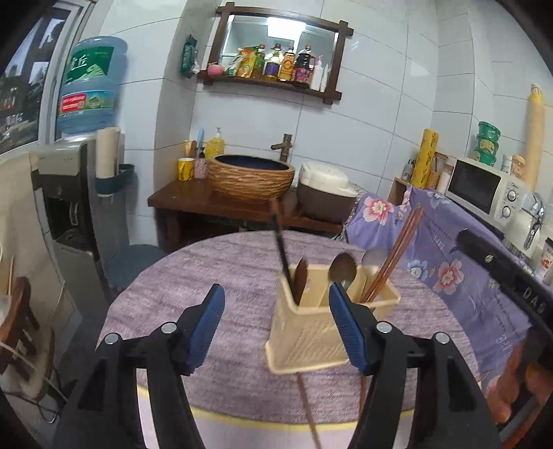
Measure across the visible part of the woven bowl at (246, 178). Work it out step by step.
True span ≈ 33.7 cm
Edge pixels: (208, 172), (290, 184)
Span in the image = sqrt((290 - 208)^2 + (184 - 172)^2) = 83 px
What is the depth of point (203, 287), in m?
0.39
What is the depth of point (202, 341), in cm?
7.9
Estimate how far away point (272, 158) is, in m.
1.13
